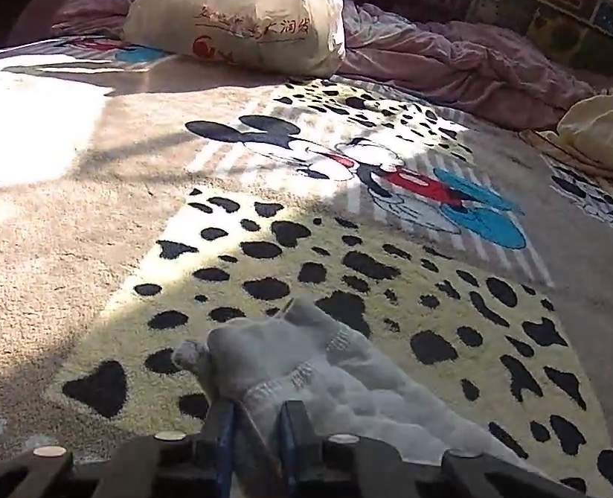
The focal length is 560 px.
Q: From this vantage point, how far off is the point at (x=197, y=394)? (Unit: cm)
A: 24
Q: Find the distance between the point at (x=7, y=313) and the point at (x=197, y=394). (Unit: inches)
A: 4
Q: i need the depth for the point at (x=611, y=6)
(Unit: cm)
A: 130
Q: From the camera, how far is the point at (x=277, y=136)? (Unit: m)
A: 0.61
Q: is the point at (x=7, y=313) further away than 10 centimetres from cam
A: Yes
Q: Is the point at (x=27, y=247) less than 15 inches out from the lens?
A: Yes
